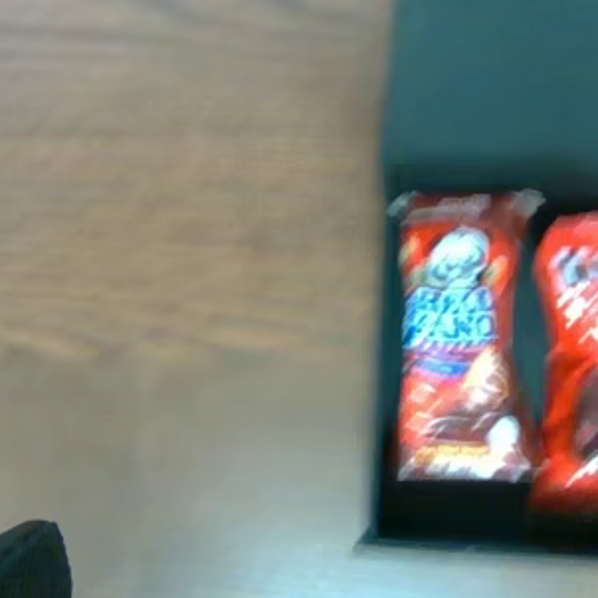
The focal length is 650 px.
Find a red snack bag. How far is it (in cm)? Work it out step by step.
Location: (464, 430)
Edge pixels: (465, 197), (465, 478)
Size in the image = 478 − 197 = 281 px
True size ≈ 13.9 cm
Distance from the camera = focal length × true size ÷ size in the image = 650 × 13.9 ÷ 281 = 32.2 cm
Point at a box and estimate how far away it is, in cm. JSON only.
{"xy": [583, 84], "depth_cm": 33.4}
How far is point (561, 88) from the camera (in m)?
0.33
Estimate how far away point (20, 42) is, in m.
0.43
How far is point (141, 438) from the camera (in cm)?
37.5
